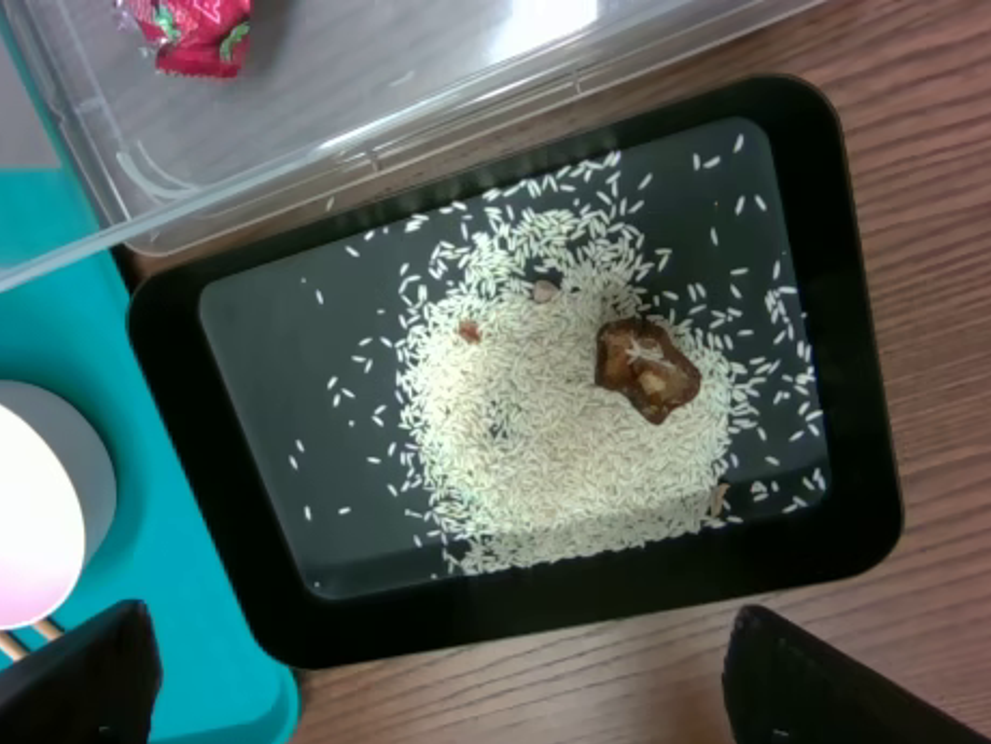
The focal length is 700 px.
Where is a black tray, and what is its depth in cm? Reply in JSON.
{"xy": [345, 622], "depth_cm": 33.8}
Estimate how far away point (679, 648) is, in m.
0.331
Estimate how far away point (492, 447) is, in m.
0.312
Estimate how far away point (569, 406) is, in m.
0.299
